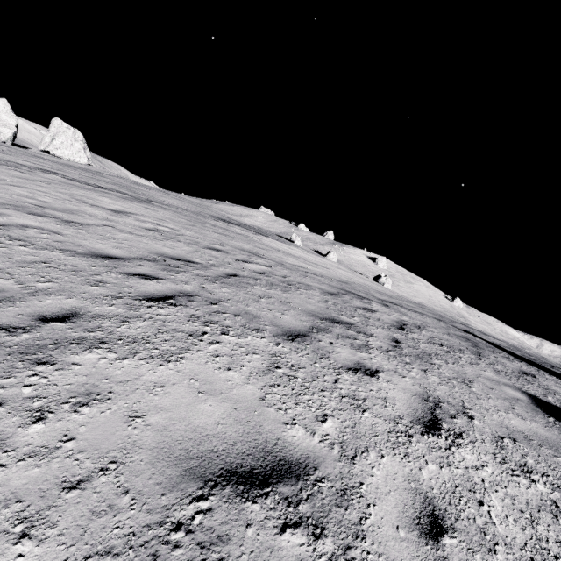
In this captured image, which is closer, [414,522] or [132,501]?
[132,501]

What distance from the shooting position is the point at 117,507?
168 cm

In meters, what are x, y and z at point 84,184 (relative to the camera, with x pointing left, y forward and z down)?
(9.98, 14.29, -4.89)

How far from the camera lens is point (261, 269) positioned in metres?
8.79

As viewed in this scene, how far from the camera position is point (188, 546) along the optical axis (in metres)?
1.61

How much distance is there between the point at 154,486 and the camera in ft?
6.05

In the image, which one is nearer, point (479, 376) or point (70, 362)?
point (70, 362)

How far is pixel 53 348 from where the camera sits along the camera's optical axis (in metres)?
2.74

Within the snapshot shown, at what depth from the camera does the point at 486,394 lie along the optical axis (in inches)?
189

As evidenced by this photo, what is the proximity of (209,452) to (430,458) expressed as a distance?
7.26 ft

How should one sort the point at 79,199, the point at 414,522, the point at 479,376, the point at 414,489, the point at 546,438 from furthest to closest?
the point at 79,199 > the point at 479,376 > the point at 546,438 > the point at 414,489 > the point at 414,522

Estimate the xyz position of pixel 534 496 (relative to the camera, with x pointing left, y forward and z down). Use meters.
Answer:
(-2.50, 2.76, 2.13)

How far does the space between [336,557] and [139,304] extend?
11.8 ft

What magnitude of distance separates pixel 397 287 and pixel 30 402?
212 ft

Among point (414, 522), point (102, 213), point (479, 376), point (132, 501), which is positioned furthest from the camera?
point (102, 213)

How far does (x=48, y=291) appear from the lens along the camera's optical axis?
146 inches

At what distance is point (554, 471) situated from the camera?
10.6ft

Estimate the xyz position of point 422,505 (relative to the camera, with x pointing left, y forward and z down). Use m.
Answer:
(-1.16, 2.30, 1.84)

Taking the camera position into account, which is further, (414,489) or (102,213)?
(102,213)

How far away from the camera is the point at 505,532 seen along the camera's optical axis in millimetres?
2295

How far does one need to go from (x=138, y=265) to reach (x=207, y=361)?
349 cm

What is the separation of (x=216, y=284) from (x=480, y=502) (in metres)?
5.07

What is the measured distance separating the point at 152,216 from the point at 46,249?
660 centimetres
